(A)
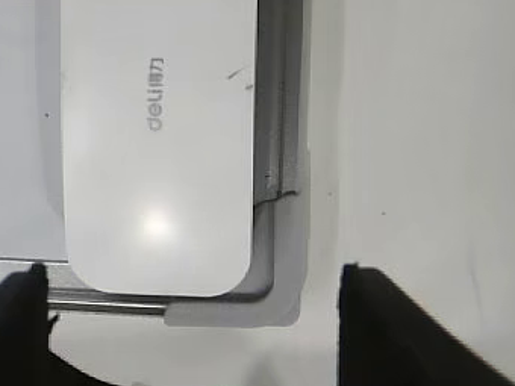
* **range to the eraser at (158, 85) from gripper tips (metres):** 0.12
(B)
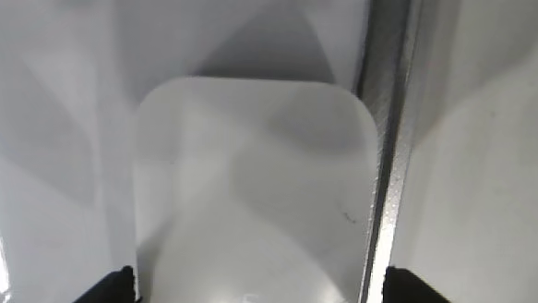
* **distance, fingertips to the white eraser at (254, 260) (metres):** 0.01
